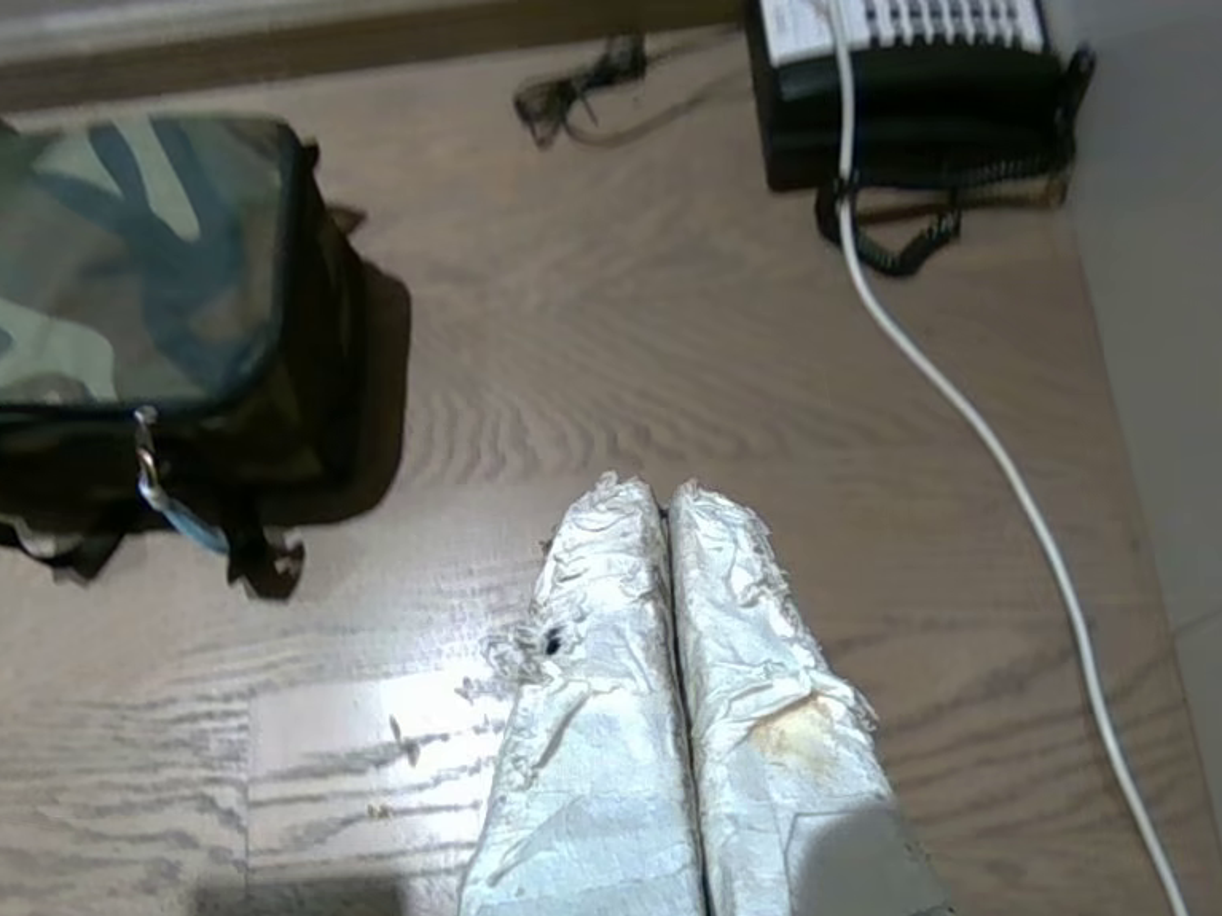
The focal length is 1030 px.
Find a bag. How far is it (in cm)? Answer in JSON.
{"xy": [62, 316], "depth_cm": 57.7}
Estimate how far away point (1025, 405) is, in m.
0.695
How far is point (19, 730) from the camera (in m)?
0.692
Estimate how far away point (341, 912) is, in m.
0.643
